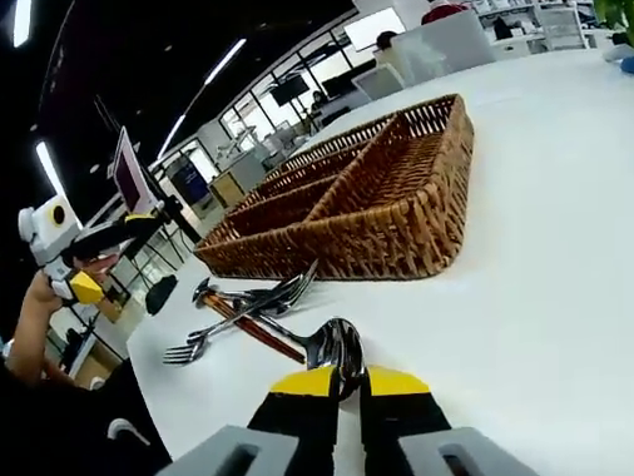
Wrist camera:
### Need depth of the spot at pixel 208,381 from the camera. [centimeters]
about 20.8 centimeters

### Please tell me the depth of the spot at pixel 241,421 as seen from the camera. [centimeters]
about 17.6 centimeters

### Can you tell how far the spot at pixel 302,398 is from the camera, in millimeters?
about 78 millimeters

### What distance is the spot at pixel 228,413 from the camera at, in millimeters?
about 181 millimeters

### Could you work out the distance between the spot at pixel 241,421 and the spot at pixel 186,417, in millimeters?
about 53 millimeters

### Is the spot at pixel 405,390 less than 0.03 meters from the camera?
no

